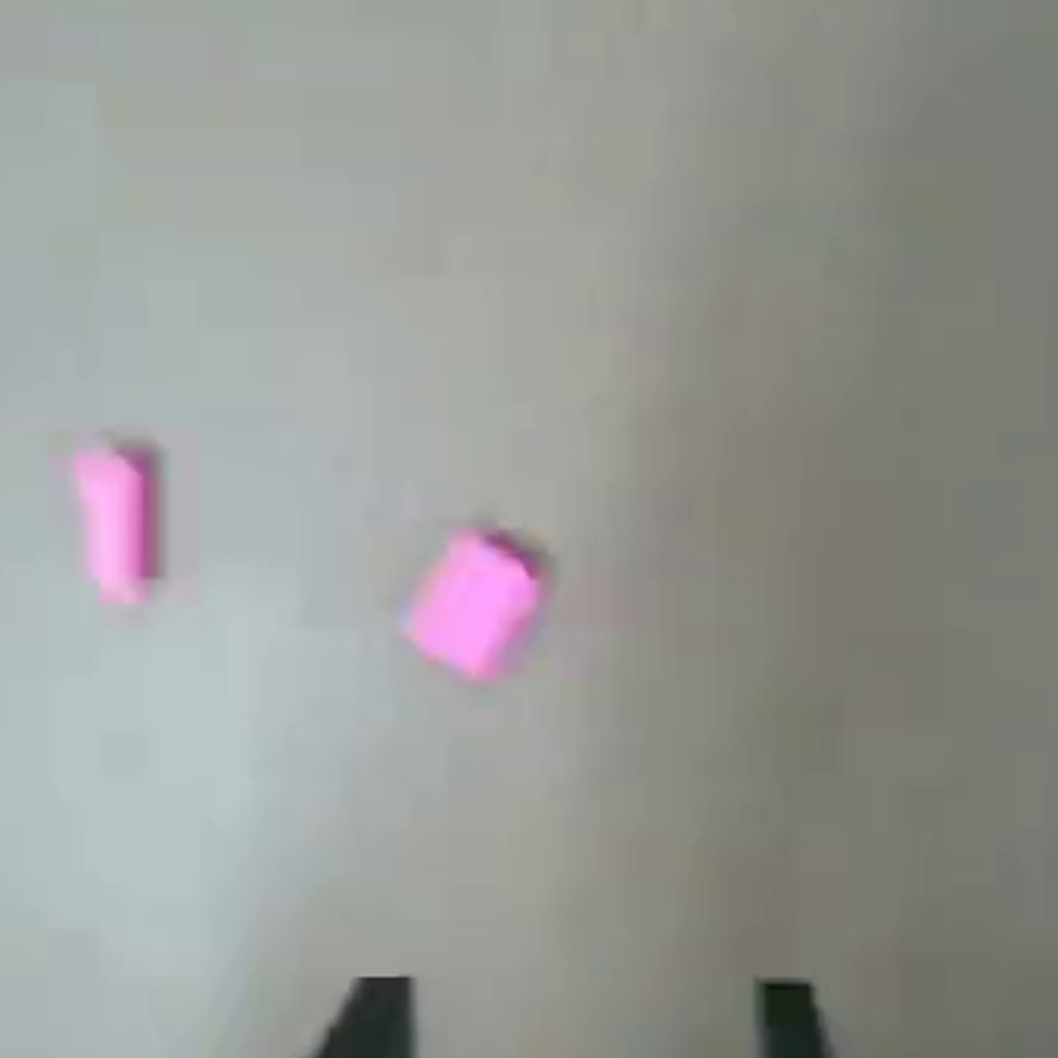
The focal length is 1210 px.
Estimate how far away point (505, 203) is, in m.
0.317
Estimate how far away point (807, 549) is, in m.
0.338
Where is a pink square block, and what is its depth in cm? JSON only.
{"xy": [477, 599], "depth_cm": 32.8}
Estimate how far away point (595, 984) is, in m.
0.366
